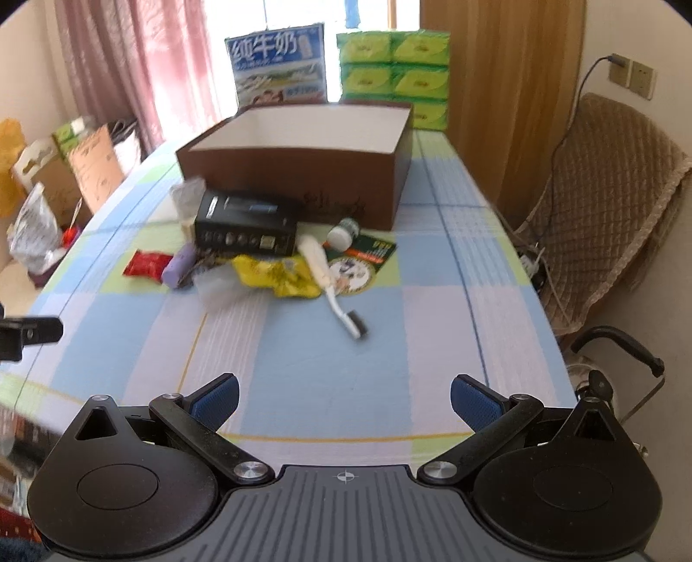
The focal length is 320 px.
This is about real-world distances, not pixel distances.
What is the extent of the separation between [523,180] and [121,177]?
71.01 inches

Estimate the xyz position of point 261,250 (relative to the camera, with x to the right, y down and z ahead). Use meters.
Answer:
(-0.106, -0.062, 0.402)

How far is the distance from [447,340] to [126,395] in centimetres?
35.0

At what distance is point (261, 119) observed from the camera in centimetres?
60.1

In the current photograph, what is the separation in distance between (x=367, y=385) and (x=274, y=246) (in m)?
0.21

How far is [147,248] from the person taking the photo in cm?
46.4

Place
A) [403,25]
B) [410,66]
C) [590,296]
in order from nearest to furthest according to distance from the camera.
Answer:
[410,66] → [590,296] → [403,25]

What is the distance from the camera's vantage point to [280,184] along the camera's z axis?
431 mm

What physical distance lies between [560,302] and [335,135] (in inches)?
28.50

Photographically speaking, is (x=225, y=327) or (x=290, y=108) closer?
(x=225, y=327)

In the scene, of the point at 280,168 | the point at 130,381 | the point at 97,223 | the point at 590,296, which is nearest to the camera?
the point at 130,381

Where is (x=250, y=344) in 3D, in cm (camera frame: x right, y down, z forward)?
(-9.9, 4.8, 32.8)

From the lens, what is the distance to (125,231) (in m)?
0.51

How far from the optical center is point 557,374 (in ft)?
0.90

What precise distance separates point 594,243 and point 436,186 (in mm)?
499

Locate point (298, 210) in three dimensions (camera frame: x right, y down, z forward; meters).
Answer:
(-0.068, -0.128, 0.458)

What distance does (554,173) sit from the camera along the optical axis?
2.547 feet

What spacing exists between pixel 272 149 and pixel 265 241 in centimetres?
12.6

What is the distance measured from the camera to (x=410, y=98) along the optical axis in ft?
2.14

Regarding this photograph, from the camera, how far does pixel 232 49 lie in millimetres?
537

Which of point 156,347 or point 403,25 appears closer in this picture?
point 156,347

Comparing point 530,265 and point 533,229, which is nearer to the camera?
point 530,265

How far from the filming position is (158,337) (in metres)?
0.34
